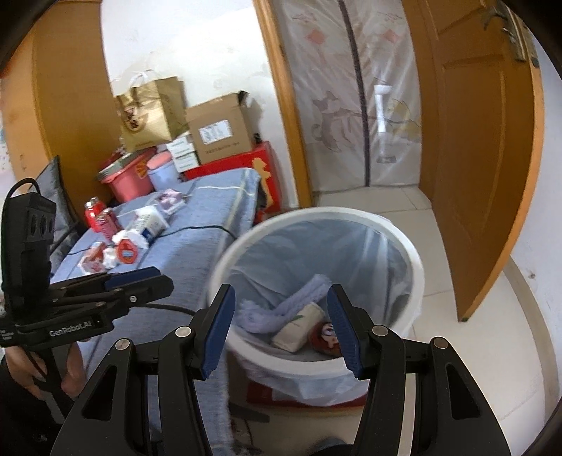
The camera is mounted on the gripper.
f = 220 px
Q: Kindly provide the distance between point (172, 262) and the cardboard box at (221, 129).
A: about 0.696 metres
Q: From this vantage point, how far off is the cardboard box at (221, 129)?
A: about 0.791 metres
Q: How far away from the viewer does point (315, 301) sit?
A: about 0.317 metres
